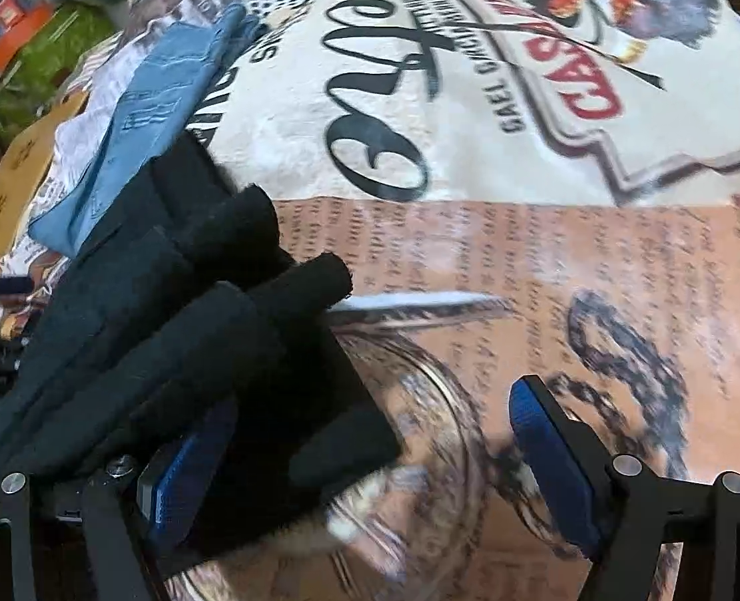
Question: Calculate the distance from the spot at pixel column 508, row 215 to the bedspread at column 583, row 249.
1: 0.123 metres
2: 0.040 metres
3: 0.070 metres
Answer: 2

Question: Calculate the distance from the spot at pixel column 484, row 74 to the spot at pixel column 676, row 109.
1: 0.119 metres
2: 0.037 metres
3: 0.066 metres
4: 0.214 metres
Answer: 1

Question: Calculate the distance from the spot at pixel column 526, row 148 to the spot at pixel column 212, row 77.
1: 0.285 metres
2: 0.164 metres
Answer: 1

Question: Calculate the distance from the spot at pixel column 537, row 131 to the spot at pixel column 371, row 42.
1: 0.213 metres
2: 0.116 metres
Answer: 2

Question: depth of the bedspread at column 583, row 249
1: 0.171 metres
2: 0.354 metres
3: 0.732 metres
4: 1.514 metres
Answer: 1

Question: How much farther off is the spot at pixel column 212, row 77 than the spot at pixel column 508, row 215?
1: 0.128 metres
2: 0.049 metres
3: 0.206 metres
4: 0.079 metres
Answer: 1

